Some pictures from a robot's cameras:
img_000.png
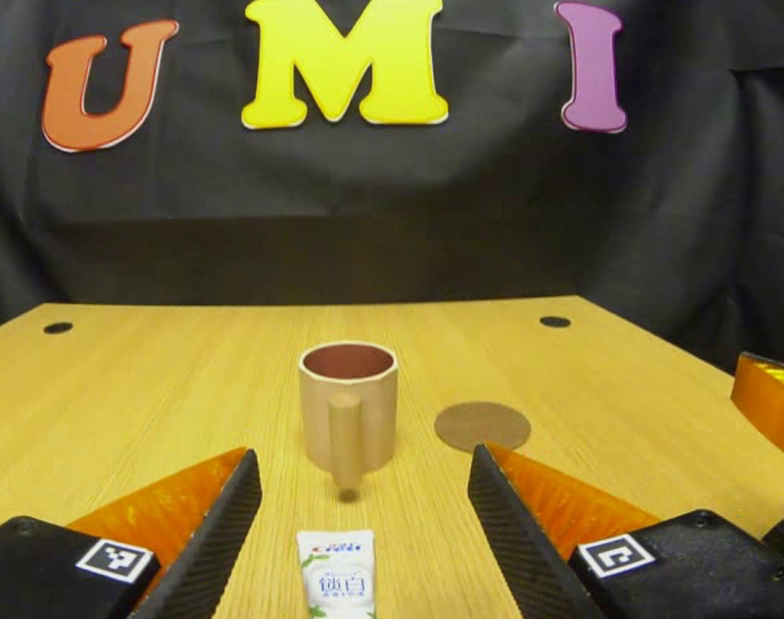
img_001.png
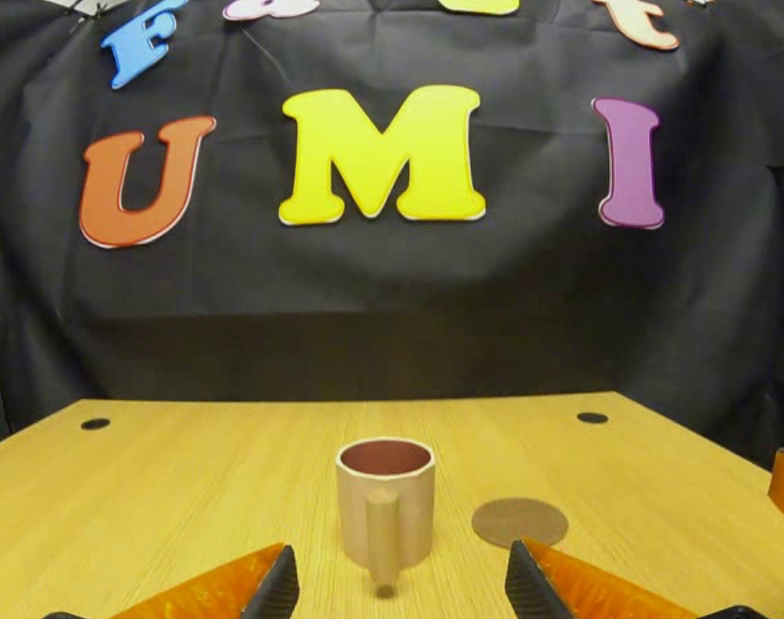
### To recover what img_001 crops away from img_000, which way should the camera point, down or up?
Down

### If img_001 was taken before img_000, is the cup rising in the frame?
Yes

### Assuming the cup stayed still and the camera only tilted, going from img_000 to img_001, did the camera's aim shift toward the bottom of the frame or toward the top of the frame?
Toward the top of the frame

